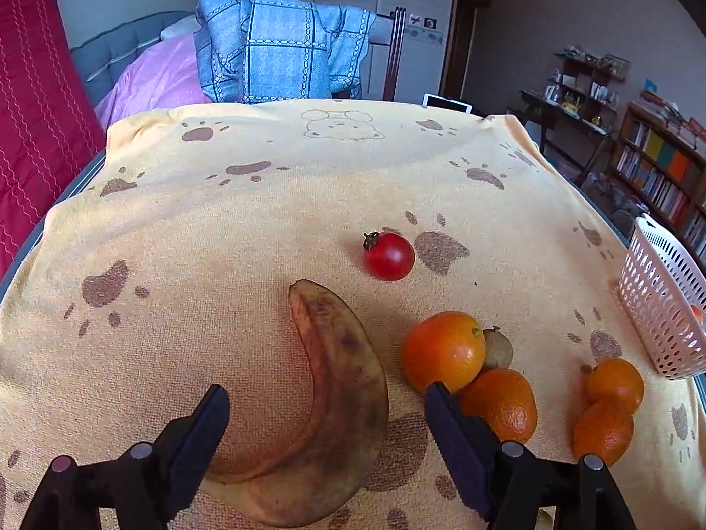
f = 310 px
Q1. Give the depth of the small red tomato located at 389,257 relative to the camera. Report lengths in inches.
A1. about 6.8 inches

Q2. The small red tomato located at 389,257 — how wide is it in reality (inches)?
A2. about 1.2 inches

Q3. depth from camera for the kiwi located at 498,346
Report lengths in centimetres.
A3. about 13.4 centimetres

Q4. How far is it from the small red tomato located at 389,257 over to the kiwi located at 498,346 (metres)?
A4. about 0.077 metres

